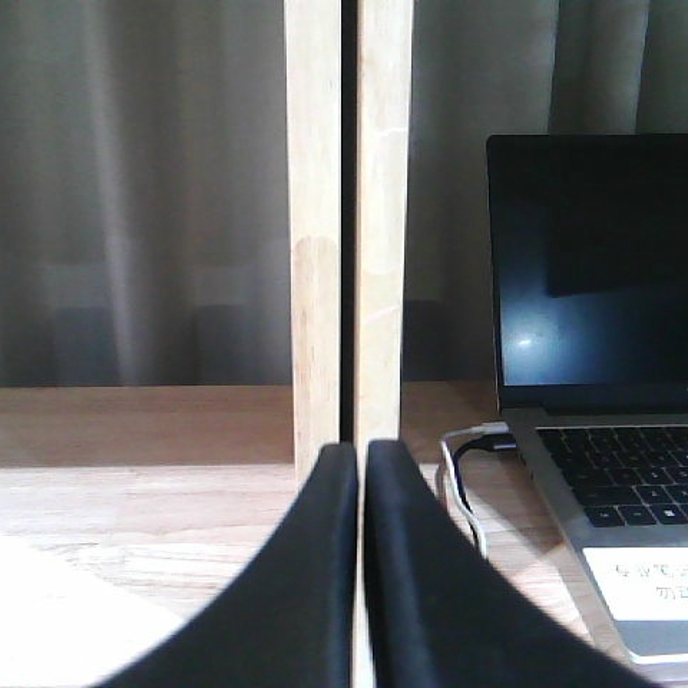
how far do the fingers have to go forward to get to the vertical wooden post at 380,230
150 mm more.
